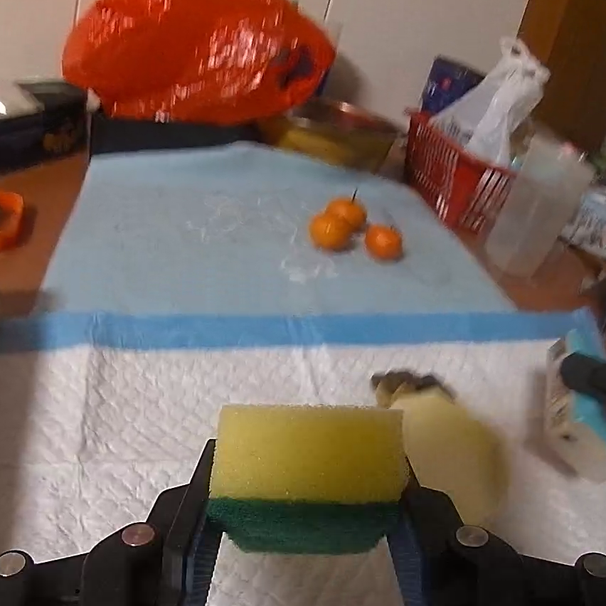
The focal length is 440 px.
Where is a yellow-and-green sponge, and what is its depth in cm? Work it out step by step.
Location: (308, 480)
Endpoints: (209, 478), (406, 482)
Span in the image = √((406 - 209)² + (482 - 478)²) = 197 px
Real span ≈ 4.1 cm
Distance from the camera = focal length · real span / span in the image = 440 · 4.1 / 197 = 9.2 cm
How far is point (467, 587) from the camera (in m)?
0.065
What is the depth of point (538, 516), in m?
0.213
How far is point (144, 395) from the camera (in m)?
0.218
